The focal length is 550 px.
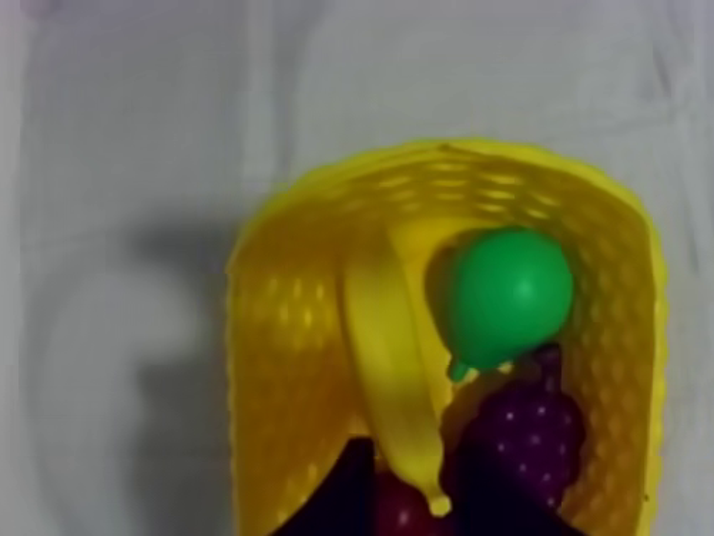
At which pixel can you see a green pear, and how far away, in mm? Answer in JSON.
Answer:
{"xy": [508, 292], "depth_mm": 268}

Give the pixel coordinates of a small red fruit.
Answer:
(401, 511)

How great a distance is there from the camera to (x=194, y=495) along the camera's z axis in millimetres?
370

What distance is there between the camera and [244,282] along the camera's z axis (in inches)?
9.67

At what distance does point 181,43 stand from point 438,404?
317 millimetres

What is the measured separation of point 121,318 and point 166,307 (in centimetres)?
4.1

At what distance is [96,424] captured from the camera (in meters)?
0.387

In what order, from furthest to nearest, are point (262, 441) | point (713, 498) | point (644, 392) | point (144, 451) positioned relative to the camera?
point (144, 451), point (713, 498), point (262, 441), point (644, 392)

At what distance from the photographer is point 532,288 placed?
0.267 metres

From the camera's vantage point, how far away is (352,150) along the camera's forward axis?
0.351 meters

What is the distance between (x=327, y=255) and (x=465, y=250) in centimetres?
7.2

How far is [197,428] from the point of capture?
0.370m

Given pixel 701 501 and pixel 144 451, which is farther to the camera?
pixel 144 451

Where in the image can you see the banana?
[394,357]

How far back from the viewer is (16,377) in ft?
1.266

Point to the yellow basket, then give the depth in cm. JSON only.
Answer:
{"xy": [267, 357], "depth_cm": 26.0}

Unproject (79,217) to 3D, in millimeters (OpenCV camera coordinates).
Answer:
(-219, -40, 394)

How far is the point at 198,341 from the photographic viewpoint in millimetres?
370

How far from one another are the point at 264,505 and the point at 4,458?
0.260m

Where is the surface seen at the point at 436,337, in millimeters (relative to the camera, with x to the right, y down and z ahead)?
(48, 42, 332)
